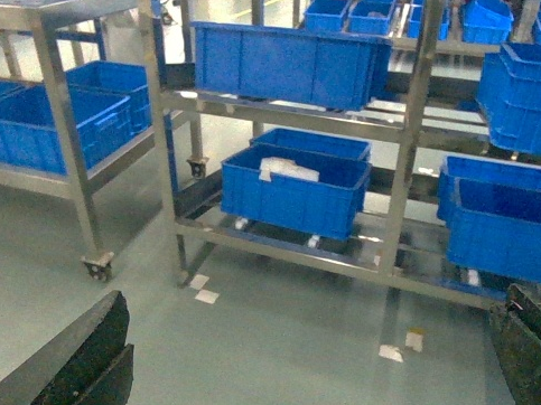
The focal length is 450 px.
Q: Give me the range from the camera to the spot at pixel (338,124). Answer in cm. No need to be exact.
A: 104 cm
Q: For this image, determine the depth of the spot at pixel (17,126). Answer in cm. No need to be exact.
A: 139 cm
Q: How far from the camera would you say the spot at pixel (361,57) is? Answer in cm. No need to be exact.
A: 102 cm
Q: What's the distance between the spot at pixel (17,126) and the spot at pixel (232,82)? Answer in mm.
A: 716 mm
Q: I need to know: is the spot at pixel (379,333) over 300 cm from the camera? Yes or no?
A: No
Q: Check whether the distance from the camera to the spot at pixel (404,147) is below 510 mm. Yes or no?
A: No
